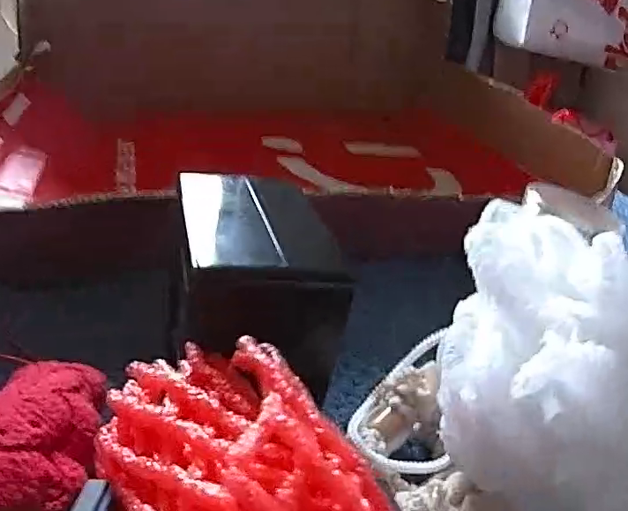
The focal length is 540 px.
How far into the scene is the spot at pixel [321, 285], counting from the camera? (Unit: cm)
~13.1 cm
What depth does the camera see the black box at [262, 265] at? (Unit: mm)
~129 mm
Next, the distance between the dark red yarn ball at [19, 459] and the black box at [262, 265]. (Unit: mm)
~76 mm
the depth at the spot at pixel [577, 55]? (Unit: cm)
~99.6 cm
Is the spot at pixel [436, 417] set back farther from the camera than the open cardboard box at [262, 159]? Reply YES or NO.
NO
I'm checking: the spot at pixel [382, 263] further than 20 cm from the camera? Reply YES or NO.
YES
